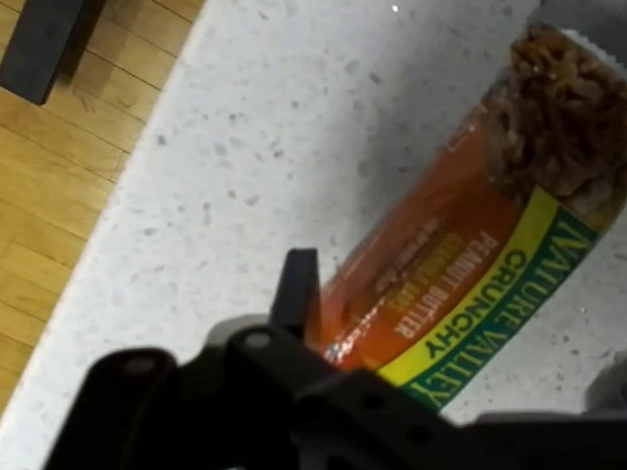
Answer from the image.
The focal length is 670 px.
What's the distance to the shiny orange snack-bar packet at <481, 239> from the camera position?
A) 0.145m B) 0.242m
A
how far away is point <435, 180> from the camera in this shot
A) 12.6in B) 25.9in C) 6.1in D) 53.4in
C
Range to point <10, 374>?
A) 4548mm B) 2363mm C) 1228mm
C
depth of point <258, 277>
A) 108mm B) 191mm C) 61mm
B
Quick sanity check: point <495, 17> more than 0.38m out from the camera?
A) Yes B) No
B
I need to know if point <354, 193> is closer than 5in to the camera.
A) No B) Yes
A
